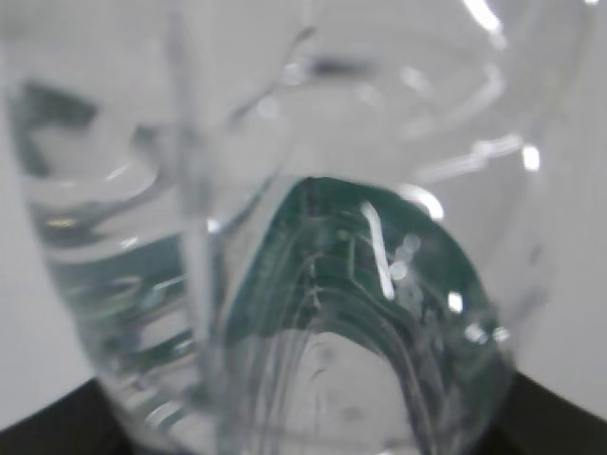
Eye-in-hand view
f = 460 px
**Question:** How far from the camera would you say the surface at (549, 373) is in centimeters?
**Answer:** 28.2 cm

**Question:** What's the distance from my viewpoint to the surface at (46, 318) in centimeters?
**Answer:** 32.5 cm

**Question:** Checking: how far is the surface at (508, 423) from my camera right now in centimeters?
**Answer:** 6.5 cm

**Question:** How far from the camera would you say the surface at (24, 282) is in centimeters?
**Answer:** 30.0 cm

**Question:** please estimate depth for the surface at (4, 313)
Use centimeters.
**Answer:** 28.5 cm

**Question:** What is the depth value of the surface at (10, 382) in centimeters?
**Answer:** 29.2 cm

